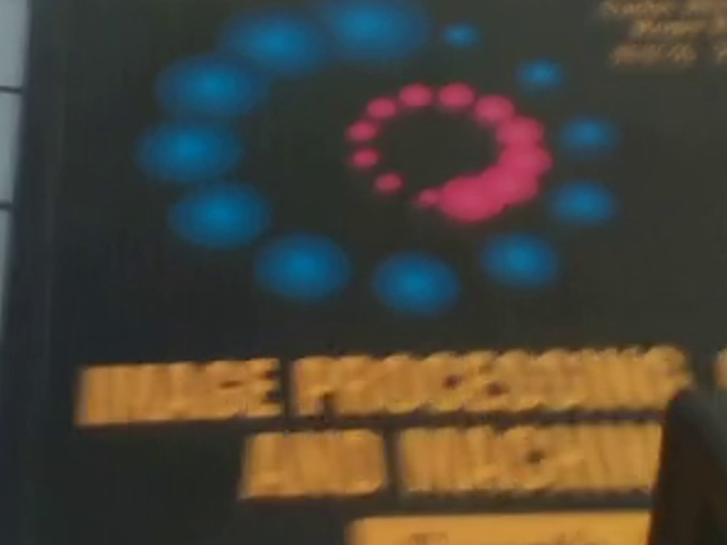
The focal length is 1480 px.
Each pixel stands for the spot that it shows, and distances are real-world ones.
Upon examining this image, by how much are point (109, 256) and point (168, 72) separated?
54mm

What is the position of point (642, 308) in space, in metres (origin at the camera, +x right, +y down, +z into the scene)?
(0.046, 0.006, 0.258)

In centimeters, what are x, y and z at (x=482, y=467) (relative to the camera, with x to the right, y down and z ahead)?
(1.8, 3.0, 23.1)

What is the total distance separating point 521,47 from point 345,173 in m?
0.054

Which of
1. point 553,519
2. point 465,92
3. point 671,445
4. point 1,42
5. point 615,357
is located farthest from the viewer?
point 1,42

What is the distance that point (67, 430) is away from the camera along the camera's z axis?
231 millimetres

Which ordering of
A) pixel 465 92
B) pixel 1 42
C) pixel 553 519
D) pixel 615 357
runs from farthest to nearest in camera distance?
pixel 1 42, pixel 465 92, pixel 615 357, pixel 553 519

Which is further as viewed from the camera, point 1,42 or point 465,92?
point 1,42

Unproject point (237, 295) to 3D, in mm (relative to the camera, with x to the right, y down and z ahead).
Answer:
(-21, 4, 254)

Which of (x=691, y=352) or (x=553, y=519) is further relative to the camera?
(x=691, y=352)

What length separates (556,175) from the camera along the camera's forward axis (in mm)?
280

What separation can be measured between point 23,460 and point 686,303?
113mm

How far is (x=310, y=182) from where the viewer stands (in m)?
0.275

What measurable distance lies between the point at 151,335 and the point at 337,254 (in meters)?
0.037

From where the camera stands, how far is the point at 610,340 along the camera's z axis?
25.2cm

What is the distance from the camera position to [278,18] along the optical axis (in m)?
0.311

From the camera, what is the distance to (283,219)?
26.8 cm

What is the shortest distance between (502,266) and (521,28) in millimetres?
71

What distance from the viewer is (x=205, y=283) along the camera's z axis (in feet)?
0.837

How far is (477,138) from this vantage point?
0.287 meters

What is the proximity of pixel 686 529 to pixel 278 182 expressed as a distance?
171 millimetres

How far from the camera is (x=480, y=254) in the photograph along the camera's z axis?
0.265 m
